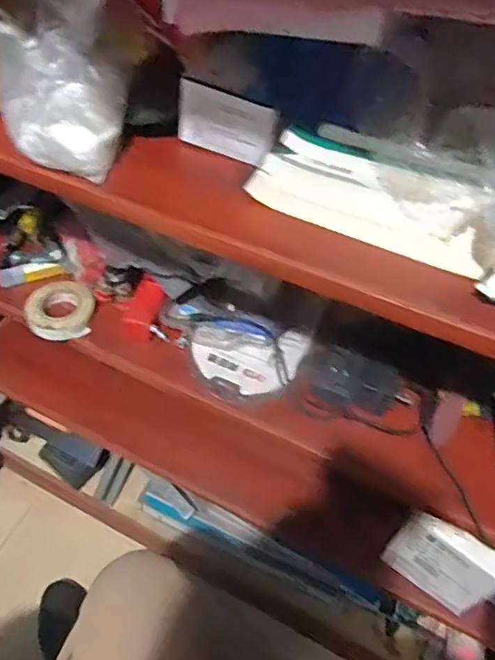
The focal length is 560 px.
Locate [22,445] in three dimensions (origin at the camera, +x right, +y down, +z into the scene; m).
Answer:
(-0.448, 0.228, 1.079)

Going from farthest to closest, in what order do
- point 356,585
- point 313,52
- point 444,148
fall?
point 356,585, point 313,52, point 444,148

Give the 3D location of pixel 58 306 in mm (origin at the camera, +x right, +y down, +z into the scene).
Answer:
(-238, -30, 687)

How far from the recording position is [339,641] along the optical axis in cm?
87.8

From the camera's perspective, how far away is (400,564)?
726mm

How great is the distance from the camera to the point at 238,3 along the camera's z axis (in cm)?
42.5

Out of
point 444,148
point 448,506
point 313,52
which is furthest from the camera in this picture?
point 448,506

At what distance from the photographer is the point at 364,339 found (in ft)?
2.200

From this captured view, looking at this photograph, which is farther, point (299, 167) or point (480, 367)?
point (480, 367)

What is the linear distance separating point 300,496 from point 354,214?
0.611 metres

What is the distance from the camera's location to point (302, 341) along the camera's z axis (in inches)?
26.32

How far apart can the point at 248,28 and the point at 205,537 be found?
81.3 cm

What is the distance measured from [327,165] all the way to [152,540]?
2.601 ft

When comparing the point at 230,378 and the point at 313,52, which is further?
the point at 230,378

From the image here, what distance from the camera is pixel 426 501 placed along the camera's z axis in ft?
1.981

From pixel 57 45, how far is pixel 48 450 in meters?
0.811

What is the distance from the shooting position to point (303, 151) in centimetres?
44.1

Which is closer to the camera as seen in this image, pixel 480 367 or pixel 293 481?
pixel 480 367

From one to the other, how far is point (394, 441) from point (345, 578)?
1.297 ft

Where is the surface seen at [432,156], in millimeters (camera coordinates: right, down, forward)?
(124, -117, 387)

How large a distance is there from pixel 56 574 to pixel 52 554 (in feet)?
0.124

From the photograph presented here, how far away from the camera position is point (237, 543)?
0.963m

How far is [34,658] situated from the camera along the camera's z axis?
92.2 cm
